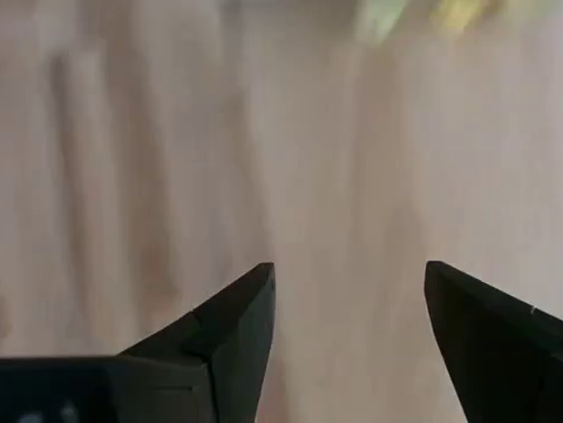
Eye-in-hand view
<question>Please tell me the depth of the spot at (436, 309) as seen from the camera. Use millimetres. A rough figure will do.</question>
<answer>94</answer>
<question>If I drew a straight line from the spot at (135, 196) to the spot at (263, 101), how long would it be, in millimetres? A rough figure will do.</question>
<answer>190</answer>
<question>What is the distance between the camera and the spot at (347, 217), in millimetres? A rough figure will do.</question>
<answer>190</answer>
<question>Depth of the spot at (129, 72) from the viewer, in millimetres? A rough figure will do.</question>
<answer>346</answer>
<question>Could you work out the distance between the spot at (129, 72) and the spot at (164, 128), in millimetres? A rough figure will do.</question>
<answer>58</answer>
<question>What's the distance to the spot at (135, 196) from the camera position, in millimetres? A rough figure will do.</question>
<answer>339</answer>
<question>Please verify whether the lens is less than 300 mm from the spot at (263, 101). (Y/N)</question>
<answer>Y</answer>
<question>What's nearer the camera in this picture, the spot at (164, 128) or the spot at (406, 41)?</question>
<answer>spot at (406, 41)</answer>
